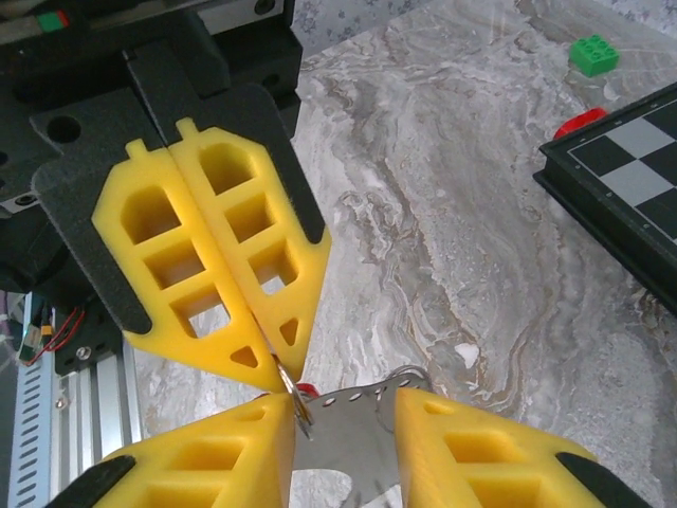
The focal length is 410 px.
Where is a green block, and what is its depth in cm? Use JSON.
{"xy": [592, 53], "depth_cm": 48.2}
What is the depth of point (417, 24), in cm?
63.4
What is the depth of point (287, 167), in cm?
9.6
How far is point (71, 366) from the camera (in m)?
0.419
